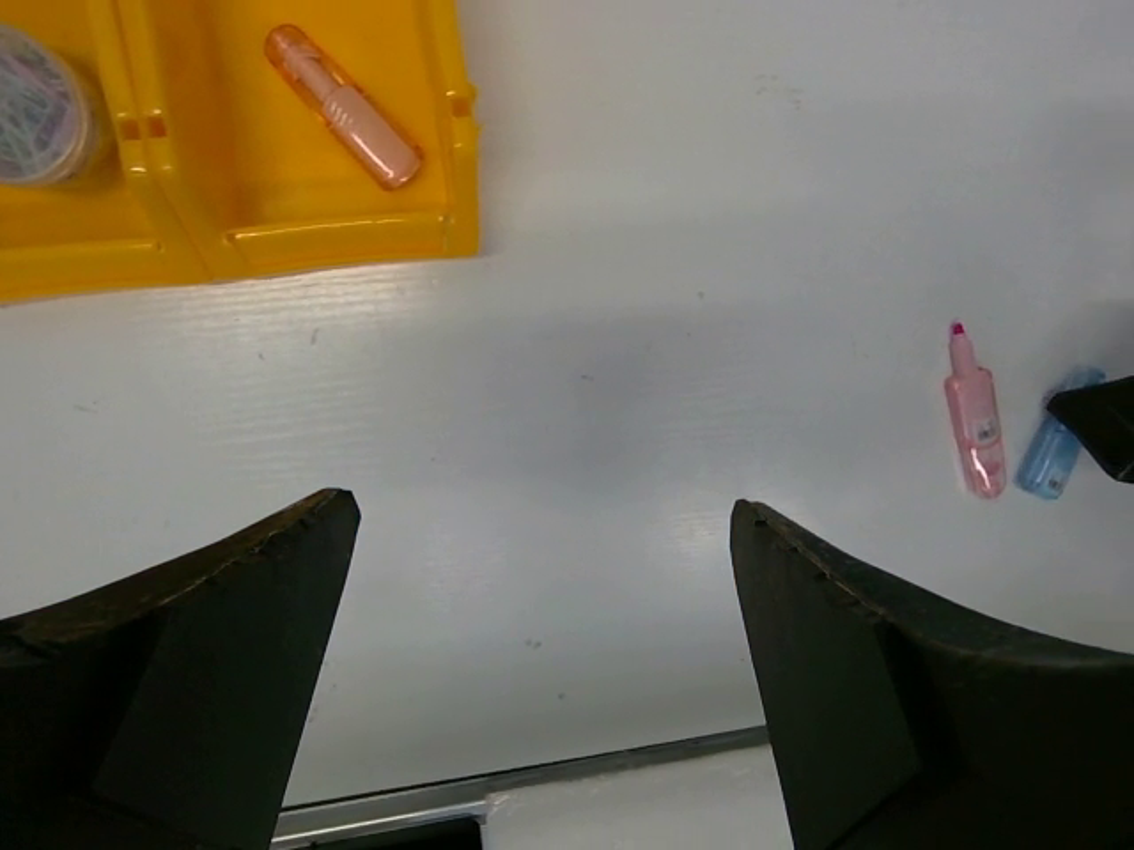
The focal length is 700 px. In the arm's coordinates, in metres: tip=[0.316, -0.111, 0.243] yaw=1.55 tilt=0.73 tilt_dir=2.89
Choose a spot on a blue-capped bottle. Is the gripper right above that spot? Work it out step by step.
Blue-capped bottle: at (1053, 452)
Where the gripper would land: (472, 389)
Gap right in the picture ≈ 0.359 m
Gap up in the picture ≈ -0.044 m
Picture right, in the arm's axes = (cos(yaw), sin(yaw)) = (cos(1.55), sin(1.55)) = (0.021, 1.000)
Picture up, in the arm's axes = (-sin(yaw), cos(yaw)) = (-1.000, 0.021)
Move = gap right · picture right + gap up · picture up = 0.359 · (0.021, 1.000) + (-0.044) · (-1.000, 0.021) = (0.052, 0.358) m
Target = tip + move = (0.316, -0.111) + (0.052, 0.358) = (0.368, 0.247) m
Distance to move = √(0.052² + 0.358²) = 0.362 m
Lined up (within 0.02 m)? 0.362 ≥ 0.02, so no
